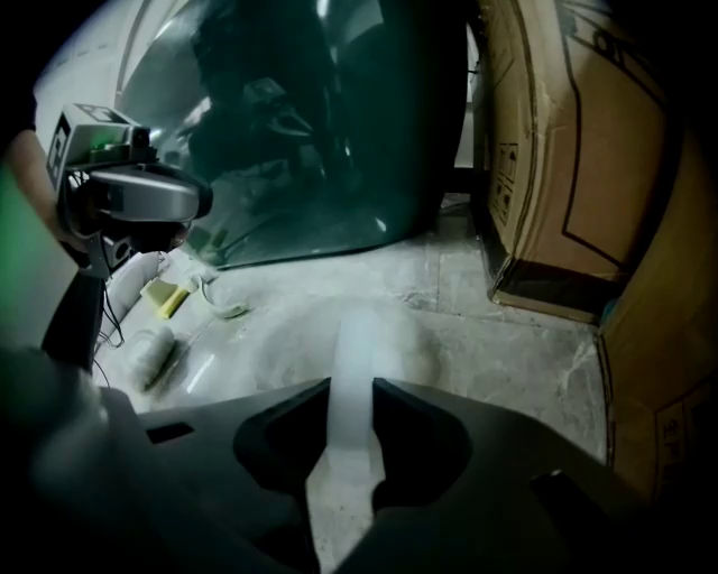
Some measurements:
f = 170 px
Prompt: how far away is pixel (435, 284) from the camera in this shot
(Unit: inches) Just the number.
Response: 9.3

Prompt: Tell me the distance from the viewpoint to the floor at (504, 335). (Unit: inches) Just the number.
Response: 6.2

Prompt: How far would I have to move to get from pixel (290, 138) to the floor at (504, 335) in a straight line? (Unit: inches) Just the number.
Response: 14.4

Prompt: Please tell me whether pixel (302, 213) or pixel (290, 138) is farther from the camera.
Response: pixel (302, 213)

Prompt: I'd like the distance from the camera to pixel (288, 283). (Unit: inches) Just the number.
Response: 12.1

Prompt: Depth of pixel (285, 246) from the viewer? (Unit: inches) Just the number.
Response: 13.0

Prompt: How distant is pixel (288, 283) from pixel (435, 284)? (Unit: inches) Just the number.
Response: 10.0

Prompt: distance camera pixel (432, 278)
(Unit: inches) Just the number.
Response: 9.7

